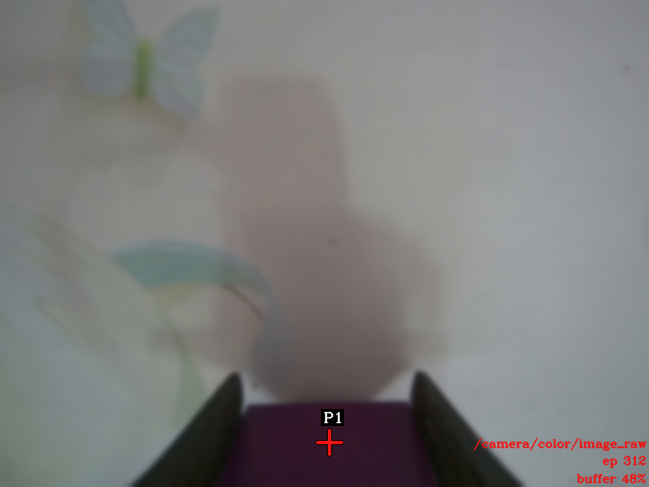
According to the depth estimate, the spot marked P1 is 3.3 in from the camera.
